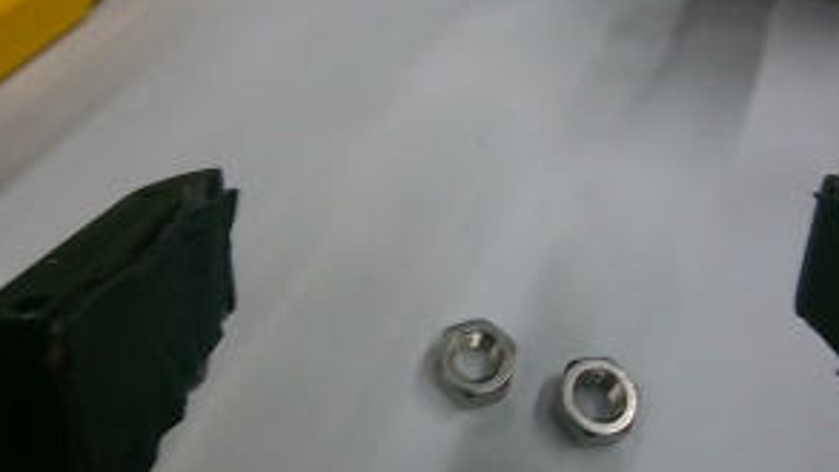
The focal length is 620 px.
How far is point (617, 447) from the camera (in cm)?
16.7
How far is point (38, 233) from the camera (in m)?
0.19
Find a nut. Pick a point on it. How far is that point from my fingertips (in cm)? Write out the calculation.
Where the fingertips would meet: pixel (514, 213), depth ≈ 11.2 cm
Nut: pixel (476, 353), depth ≈ 17.6 cm
Ahead = object depth - fingertip depth = 17.6 - 11.2 = 6.4 cm
Right of the fingertips ≈ -0.5 cm
Down from the fingertips ≈ 4.4 cm
Total distance = √(ahead² + right² + down²) = √(6.4² + (-0.5)² + 4.4²) = 7.8 cm
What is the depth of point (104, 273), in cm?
6.5
